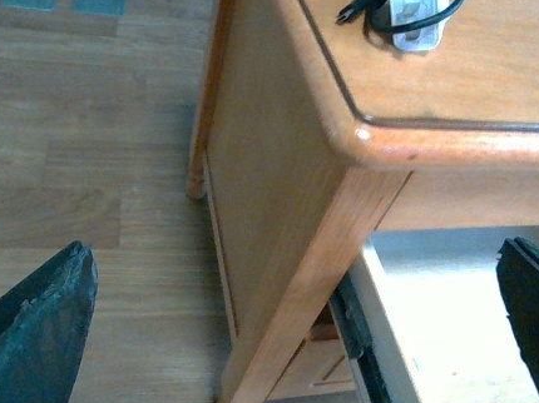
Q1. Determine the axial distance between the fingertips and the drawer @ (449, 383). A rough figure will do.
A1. ~16 cm

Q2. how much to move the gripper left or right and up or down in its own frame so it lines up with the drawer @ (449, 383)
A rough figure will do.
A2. 14 cm to the right, 26 cm down

